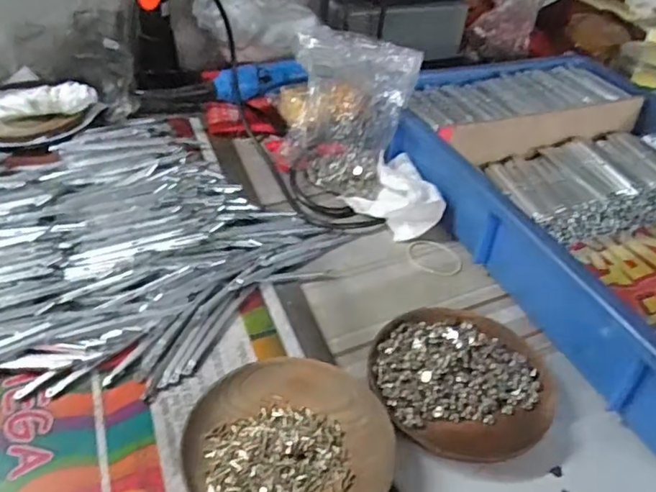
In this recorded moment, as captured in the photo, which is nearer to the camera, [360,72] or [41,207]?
[41,207]

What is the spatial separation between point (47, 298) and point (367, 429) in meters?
0.232

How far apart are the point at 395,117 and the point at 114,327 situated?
11.38 inches

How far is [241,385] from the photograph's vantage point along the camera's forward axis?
13.72 inches

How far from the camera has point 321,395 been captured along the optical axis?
0.349 m

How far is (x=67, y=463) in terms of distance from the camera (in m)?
0.313

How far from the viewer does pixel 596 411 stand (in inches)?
14.58

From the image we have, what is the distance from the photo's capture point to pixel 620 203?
494 millimetres

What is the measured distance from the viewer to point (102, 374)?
357 millimetres

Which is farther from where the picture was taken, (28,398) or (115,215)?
(115,215)

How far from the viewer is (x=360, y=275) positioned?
45.5cm

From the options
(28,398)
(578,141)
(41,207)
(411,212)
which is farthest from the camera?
(578,141)

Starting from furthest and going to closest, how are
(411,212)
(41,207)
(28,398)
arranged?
(411,212) > (41,207) > (28,398)

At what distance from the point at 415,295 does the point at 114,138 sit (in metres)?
0.324

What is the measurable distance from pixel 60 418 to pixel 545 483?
287 mm

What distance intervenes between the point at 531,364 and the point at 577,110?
291 mm

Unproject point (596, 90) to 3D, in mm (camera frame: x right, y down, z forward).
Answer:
(282, -163, 594)

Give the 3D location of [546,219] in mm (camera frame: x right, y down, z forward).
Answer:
(182, -22, 471)

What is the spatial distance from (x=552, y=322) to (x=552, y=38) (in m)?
0.503

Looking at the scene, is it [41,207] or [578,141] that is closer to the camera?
[41,207]

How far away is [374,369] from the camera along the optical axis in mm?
360

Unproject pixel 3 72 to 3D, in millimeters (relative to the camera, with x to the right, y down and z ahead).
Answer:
(-350, -188, 612)

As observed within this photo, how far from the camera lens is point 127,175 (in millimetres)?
458
